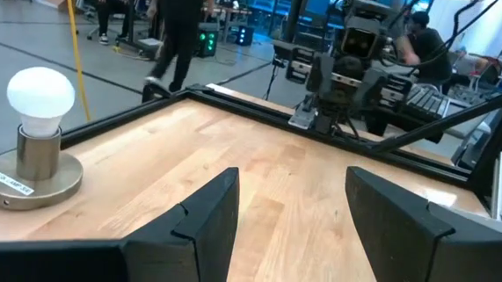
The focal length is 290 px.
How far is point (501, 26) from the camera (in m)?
3.62
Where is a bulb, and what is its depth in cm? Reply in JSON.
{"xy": [40, 91], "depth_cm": 29.5}
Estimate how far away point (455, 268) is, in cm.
5.3
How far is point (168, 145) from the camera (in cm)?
52.7
